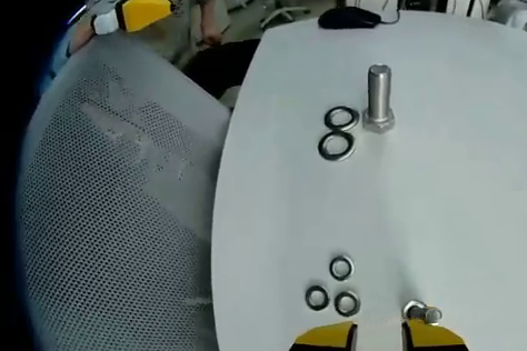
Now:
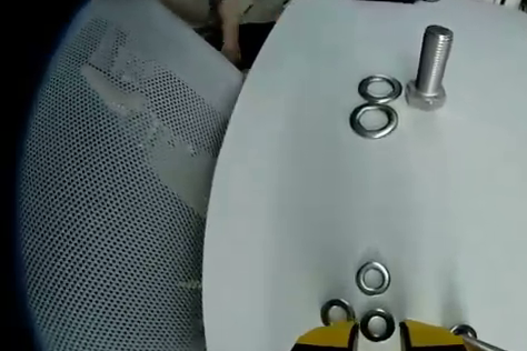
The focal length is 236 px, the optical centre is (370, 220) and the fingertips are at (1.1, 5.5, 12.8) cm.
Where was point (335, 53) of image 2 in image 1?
[304, 87]
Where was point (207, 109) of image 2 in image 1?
[199, 142]
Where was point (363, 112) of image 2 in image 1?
[328, 140]
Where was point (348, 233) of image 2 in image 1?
[324, 242]
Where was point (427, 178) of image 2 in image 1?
[381, 189]
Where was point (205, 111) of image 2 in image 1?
[197, 144]
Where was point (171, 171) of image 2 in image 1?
[171, 197]
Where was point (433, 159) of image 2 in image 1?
[385, 173]
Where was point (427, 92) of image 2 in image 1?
[378, 118]
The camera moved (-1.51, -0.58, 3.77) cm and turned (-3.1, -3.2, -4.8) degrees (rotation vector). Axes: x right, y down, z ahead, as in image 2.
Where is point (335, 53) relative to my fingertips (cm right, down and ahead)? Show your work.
In image 1: (304, 87)
Lens distortion: too large to triangulate
Depth ≈ 19.8 cm
Right of the camera ≈ -3.7 cm
Down from the camera ≈ -17.2 cm
Offset = (right, down, depth) - fingertips = (-3.7, -17.2, 19.8) - (1.1, 5.5, 12.8) = (-4.8, -22.7, 7.0) cm
Would closing now pinch that exact spot? no
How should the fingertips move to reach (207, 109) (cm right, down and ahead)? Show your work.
In image 1: (199, 142)
Lens distortion: too large to triangulate
Depth ≈ 17.1 cm
Right of the camera ≈ -16.0 cm
Down from the camera ≈ -10.9 cm
Offset = (right, down, depth) - fingertips = (-16.0, -10.9, 17.1) - (1.1, 5.5, 12.8) = (-17.1, -16.4, 4.3) cm
Would closing now pinch that exact spot? no
